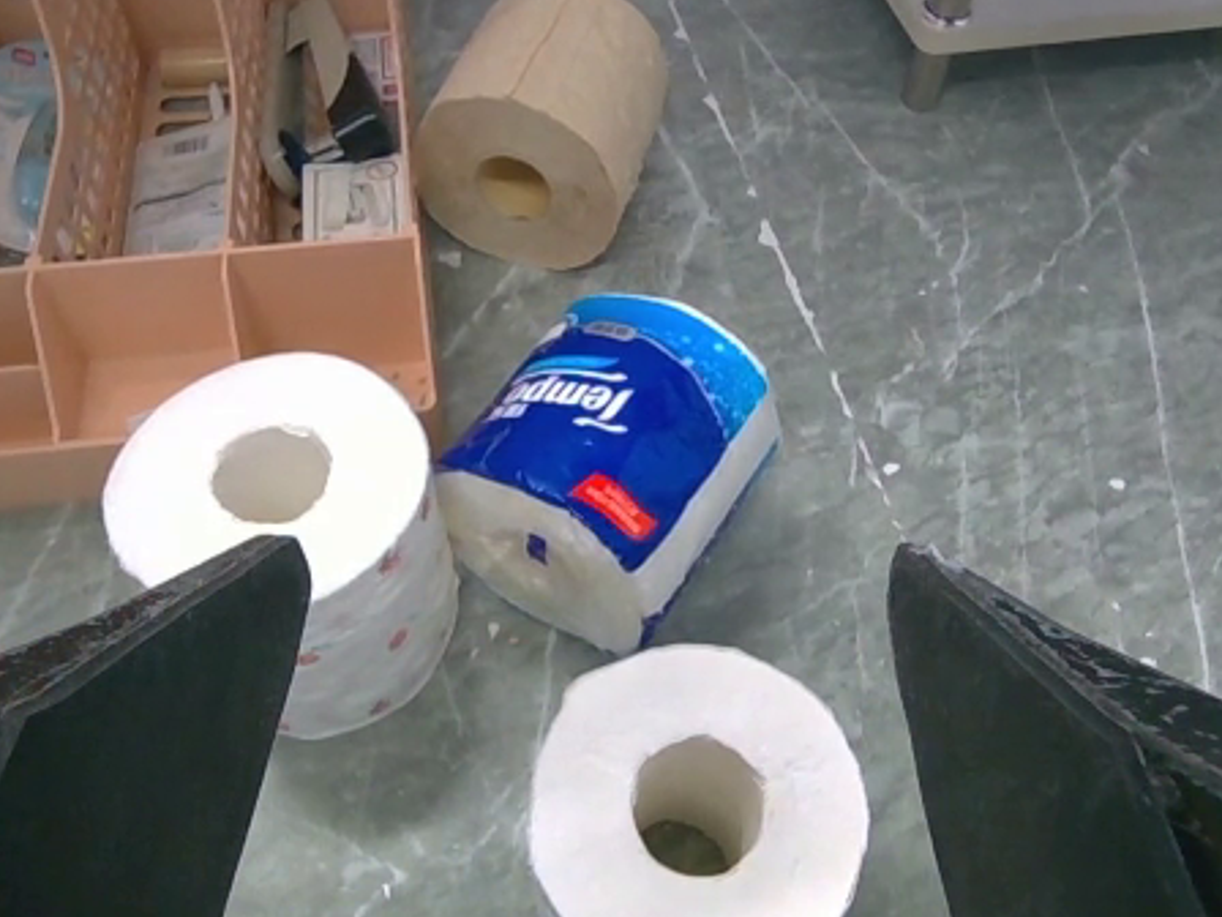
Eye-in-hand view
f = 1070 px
How long does the blue-and-white wrapped roll at x=615, y=454 measure from end to end?
=> 14.4 cm
Width of the blue-and-white wrapped roll at x=615, y=454 please.
=> 10.0 cm
The white roll at x=699, y=831 vs the orange slotted file organizer, which is nearer the lens?
=> The white roll
How much distance separates the camera from the blue-and-white wrapped roll at x=615, y=454?
=> 39.2 cm
